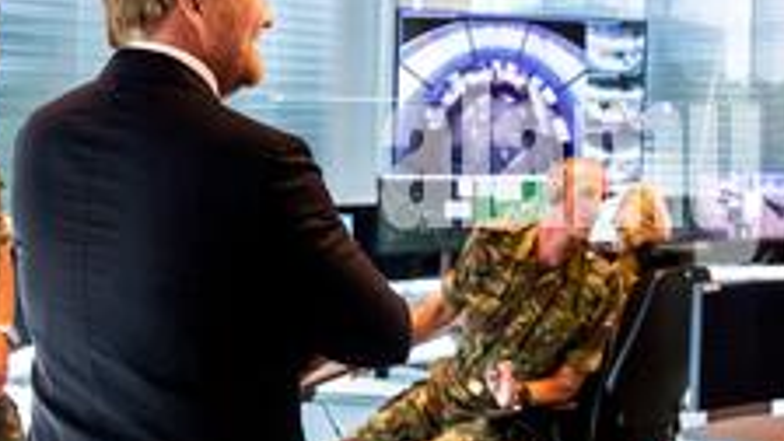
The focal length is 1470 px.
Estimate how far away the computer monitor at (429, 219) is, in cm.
516.4
